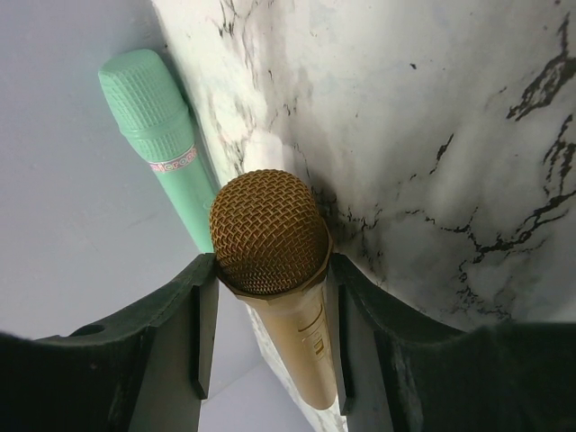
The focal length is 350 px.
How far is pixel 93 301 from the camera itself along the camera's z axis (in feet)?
1.097

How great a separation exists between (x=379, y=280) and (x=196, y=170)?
0.535ft

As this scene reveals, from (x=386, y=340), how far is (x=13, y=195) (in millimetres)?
262

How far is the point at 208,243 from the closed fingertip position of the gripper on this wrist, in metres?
0.165

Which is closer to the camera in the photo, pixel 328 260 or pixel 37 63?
pixel 328 260

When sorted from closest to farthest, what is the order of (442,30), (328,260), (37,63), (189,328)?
(442,30)
(189,328)
(328,260)
(37,63)

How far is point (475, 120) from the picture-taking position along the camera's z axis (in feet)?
0.237

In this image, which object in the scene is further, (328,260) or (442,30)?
(328,260)

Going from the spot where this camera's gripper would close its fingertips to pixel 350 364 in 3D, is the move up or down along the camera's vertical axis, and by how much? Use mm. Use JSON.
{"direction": "down", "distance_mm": 20}

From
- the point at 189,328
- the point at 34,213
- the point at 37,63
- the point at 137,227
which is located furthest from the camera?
the point at 137,227

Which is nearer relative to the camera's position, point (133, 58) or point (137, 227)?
point (133, 58)

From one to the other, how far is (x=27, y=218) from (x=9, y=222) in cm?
1.0

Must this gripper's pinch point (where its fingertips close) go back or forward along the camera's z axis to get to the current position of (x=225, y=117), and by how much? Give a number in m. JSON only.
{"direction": "forward", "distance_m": 0.041}

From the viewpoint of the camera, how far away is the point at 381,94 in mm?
90

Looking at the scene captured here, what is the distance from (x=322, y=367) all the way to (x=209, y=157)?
161mm

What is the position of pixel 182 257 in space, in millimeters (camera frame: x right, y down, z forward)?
(-115, 42, 374)

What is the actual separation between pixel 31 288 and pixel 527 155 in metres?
0.342

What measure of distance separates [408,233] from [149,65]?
0.174 metres

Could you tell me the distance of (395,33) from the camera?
0.077 m

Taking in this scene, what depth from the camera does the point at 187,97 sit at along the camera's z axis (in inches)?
8.93

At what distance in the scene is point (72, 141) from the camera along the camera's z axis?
230 mm

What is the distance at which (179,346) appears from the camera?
8.6cm

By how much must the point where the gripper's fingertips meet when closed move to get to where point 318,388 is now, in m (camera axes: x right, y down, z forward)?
(0.023, 0.086, 0.069)

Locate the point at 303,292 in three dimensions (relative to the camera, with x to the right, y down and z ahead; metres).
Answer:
(0.005, 0.028, 0.131)

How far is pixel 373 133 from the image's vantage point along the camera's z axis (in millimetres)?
100

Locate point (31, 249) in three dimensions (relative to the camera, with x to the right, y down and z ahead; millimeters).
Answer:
(-193, 24, 261)

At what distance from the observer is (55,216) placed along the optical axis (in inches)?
10.08
